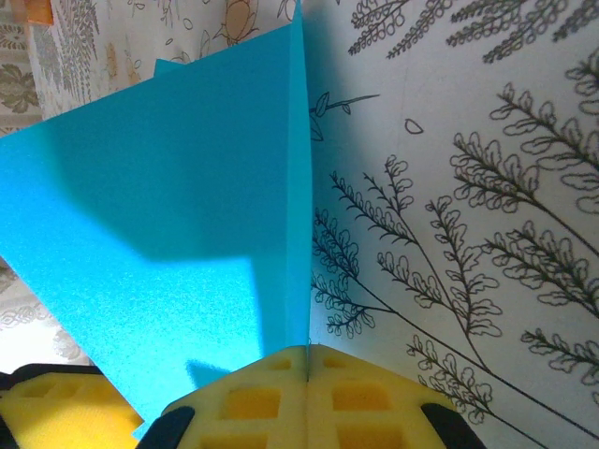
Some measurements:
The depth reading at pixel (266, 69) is 8 centimeters.
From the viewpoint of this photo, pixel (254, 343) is 10 centimeters away.
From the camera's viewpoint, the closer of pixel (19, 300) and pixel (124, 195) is pixel (124, 195).
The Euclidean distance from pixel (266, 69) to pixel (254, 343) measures 7 centimeters.
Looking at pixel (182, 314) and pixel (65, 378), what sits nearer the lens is pixel (182, 314).
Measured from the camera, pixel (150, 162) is 9 centimeters away.
